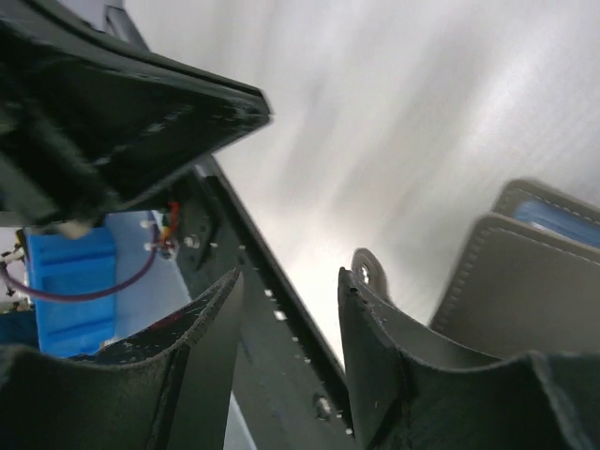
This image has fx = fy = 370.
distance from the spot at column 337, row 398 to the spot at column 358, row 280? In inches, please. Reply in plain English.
Best guess: 4.9 inches.

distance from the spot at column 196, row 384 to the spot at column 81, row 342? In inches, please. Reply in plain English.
Best guess: 26.8 inches.

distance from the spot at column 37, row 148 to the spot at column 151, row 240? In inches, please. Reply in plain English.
Best guess: 12.4 inches.

